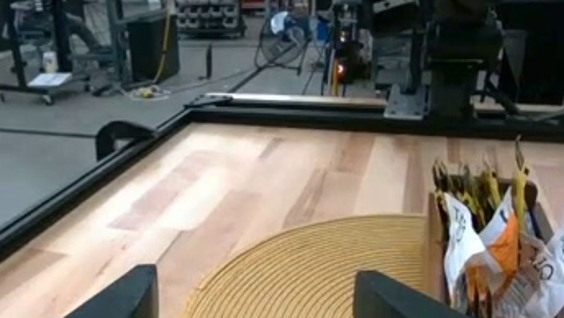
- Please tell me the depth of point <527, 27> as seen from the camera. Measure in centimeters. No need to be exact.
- Around 103 cm.
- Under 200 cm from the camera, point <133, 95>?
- No
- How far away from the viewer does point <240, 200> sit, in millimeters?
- Depth: 533 mm.
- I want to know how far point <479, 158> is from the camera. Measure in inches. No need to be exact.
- Estimated at 25 in.
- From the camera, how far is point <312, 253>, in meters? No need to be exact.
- It's 0.43 m away.
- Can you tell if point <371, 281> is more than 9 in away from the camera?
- No
